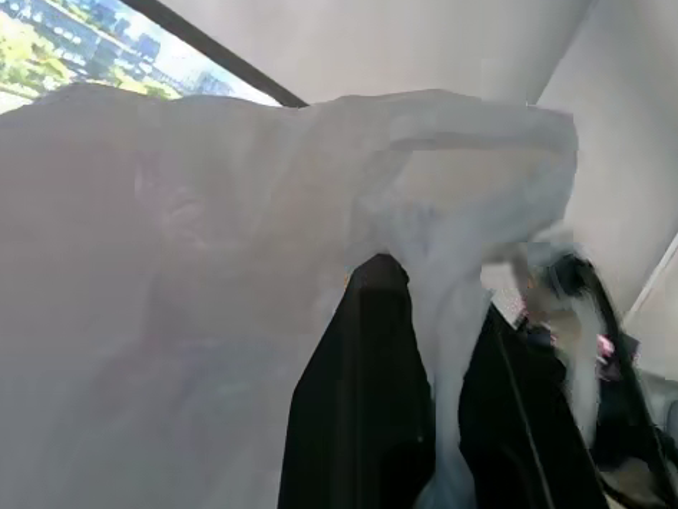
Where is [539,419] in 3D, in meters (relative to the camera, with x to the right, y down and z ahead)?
(0.022, 0.018, 0.061)

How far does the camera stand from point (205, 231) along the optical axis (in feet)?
0.454

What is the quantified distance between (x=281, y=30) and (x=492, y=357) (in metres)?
0.888

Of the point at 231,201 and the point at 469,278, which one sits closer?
the point at 469,278

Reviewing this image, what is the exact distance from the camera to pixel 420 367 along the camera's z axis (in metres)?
0.066

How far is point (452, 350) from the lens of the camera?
6.8 cm

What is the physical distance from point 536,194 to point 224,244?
76 mm

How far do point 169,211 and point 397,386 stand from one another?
9.6 centimetres

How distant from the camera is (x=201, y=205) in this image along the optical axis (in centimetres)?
13.9

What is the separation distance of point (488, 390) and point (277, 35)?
0.887m

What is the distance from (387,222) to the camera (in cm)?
8.5

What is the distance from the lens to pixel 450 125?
10.3 cm

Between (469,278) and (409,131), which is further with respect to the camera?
(409,131)

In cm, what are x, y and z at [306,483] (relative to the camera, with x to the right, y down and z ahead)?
(-0.3, 2.4, 6.0)

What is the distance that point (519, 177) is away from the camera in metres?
0.092

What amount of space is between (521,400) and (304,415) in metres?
0.024

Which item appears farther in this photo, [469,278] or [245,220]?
[245,220]

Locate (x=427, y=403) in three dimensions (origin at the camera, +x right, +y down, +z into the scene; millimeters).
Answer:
(10, 17, 64)

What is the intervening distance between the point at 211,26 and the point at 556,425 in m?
0.852

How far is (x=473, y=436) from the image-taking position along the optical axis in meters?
0.064

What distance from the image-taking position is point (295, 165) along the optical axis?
0.418ft
